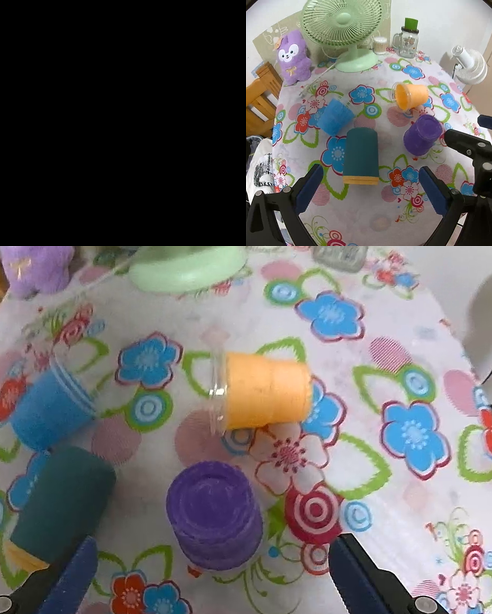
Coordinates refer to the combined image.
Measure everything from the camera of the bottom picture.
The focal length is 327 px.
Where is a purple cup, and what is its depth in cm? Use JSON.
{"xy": [214, 522], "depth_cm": 18.8}
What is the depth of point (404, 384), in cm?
29.5
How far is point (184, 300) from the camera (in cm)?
38.2
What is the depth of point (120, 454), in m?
0.298
